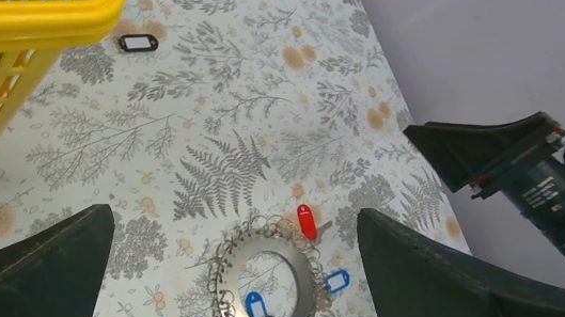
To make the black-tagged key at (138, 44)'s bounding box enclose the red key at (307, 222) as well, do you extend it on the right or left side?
right

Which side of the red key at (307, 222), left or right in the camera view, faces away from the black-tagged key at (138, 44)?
right

